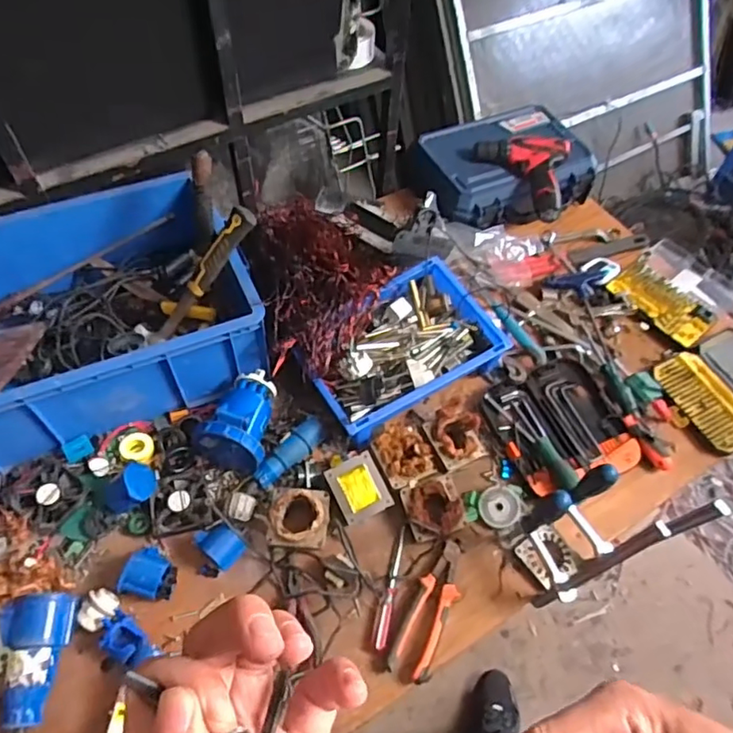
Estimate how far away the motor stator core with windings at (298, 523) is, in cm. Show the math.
Opposite edges: (267, 519), (330, 519)
Actual size parallel to the image plane ≈ 8.8 cm
Size in the image = 330 - 267 = 63 px
Focal length ≈ 570 px
Distance from the camera = focal length · actual size / size in the image = 570 · 8.8 / 63 = 79.6 cm
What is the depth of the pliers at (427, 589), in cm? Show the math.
Opposite edges: (450, 539), (397, 674)
Actual size parallel to the image plane ≈ 19.9 cm
Size in the image = √((450 - 397)² + (674 - 539)²) = 145 px
Distance from the camera = focal length · actual size / size in the image = 570 · 19.9 / 145 = 78.2 cm
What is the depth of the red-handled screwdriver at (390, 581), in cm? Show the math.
Opposite edges: (401, 526), (376, 652)
Actual size parallel to the image plane ≈ 18.0 cm
Size in the image = √((401 - 376)² + (652 - 526)²) = 128 px
Distance from the camera = focal length · actual size / size in the image = 570 · 18.0 / 128 = 80.2 cm
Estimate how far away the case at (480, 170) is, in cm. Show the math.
Opposite edges: (417, 193), (587, 147)
Actual size parallel to the image plane ≈ 36.7 cm
Size in the image = √((587 - 417)² + (193 - 147)²) = 176 px
Distance from the camera = focal length · actual size / size in the image = 570 · 36.7 / 176 = 118.9 cm
